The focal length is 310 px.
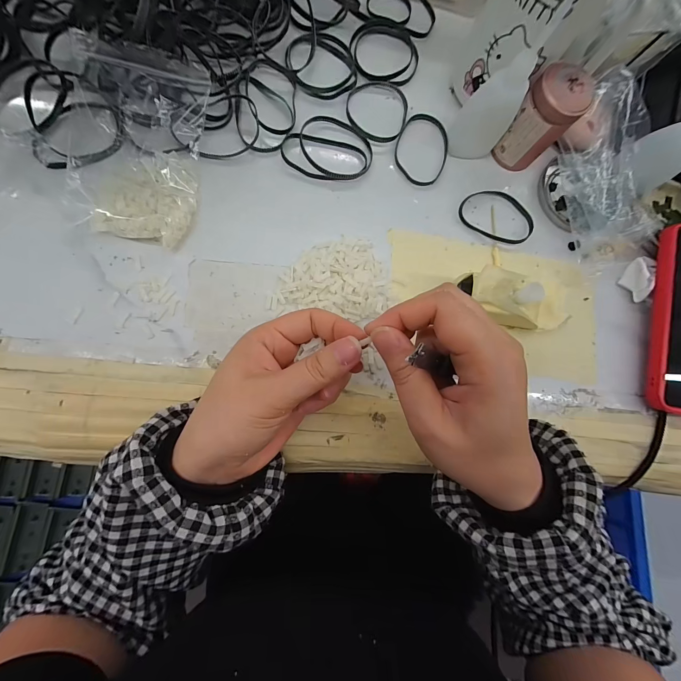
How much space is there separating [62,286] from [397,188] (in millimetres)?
277

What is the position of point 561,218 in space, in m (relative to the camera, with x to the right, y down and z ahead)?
(0.208, -0.114, 0.287)

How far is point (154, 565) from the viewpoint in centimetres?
19.6

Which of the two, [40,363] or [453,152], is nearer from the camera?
[40,363]

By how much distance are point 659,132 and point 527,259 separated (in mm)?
141

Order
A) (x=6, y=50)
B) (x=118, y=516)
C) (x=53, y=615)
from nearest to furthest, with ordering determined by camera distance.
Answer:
(x=118, y=516)
(x=53, y=615)
(x=6, y=50)

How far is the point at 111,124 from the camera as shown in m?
0.238

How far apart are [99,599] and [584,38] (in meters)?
0.564

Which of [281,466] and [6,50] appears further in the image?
[6,50]

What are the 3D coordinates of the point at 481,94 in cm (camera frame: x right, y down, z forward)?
(11.0, -19.3, 24.0)

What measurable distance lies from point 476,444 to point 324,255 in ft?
0.577

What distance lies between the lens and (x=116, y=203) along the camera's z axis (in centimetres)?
23.0

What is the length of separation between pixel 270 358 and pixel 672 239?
1.196 feet

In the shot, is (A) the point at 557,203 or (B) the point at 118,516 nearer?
(B) the point at 118,516

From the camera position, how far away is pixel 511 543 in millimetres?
167

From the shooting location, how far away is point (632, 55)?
258 millimetres

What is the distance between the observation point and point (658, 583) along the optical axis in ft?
1.711

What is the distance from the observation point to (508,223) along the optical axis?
283mm

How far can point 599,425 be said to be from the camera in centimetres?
26.9

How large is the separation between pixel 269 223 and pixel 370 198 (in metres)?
0.090

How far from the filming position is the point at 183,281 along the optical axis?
239mm

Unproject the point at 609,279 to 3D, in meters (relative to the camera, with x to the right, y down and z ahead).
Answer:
(0.255, -0.058, 0.290)

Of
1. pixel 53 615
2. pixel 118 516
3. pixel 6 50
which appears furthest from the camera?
pixel 6 50
